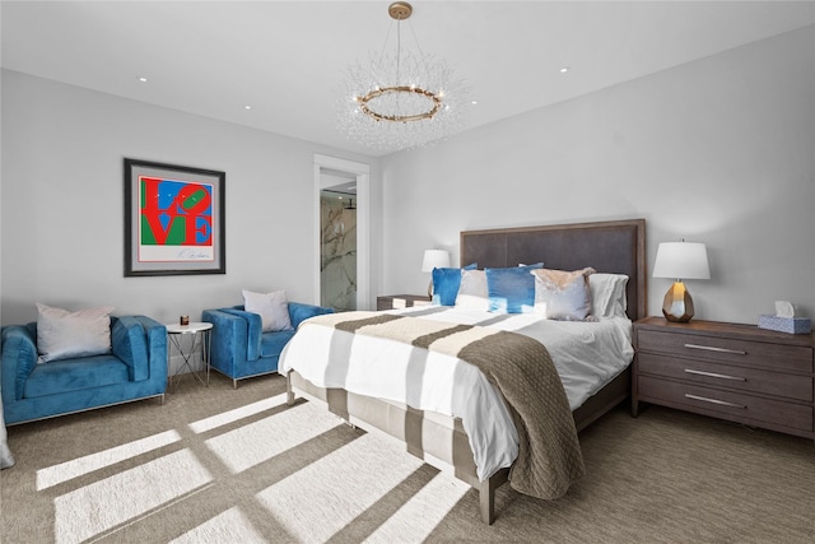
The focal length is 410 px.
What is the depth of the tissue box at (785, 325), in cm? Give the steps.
Opposite edges: (757, 323), (812, 327)
True size ≈ 33.8 cm
Size in pixels = √((812 - 757)² + (327 - 323)²) = 55 px
Depth = focal length × true size / size in pixels = 410 × 33.8 / 55 = 252.0 cm
